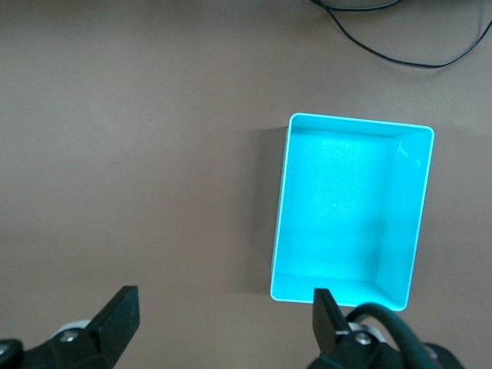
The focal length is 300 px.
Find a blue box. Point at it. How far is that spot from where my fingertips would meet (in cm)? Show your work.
Where the fingertips would meet: at (228, 294), depth ≈ 16.4 cm
Blue box: at (354, 177), depth ≈ 58.9 cm
Ahead = object depth − fingertip depth = 58.9 − 16.4 = 42.5 cm
Right of the fingertips ≈ 22.3 cm
Down from the fingertips ≈ -7.7 cm
Straight-line distance = √(ahead² + right² + down²) = √(42.5² + 22.3² + (-7.7)²) = 48.6 cm
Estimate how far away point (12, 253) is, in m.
0.605
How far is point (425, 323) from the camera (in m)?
0.620
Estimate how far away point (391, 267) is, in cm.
56.6
